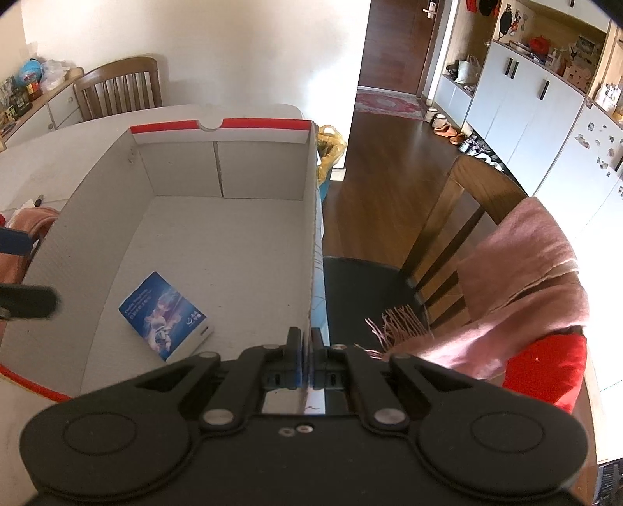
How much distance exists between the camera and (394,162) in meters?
1.734

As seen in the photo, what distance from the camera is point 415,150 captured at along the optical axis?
186.8 centimetres

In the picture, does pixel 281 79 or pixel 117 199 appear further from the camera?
pixel 281 79

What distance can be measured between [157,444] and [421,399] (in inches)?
2.42

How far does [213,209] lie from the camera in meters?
0.322

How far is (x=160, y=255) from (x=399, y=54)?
2.983 meters

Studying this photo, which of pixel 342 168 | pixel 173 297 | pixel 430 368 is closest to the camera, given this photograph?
pixel 430 368

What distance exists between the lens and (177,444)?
0.045 m

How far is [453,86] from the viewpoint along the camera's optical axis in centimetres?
199.5

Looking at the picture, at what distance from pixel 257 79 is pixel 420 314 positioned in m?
1.106

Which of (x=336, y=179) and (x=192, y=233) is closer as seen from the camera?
(x=192, y=233)

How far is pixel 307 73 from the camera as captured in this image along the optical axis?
102.9 cm

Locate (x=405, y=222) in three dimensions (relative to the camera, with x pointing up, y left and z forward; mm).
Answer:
(238, -499, 1406)

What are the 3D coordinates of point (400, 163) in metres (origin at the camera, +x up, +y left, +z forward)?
(0.690, -0.608, 1.739)

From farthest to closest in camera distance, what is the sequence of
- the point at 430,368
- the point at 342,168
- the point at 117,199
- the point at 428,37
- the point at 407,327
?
the point at 428,37, the point at 342,168, the point at 407,327, the point at 117,199, the point at 430,368

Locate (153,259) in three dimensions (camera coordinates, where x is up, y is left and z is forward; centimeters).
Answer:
(1.0, 16.2, 27.6)

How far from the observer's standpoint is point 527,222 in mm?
337

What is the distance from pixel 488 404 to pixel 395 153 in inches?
79.34

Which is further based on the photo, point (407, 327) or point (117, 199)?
point (407, 327)

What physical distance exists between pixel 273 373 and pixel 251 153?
0.247 m

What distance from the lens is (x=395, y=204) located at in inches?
58.29

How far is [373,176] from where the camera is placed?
1615 mm

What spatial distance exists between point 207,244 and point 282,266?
85 mm
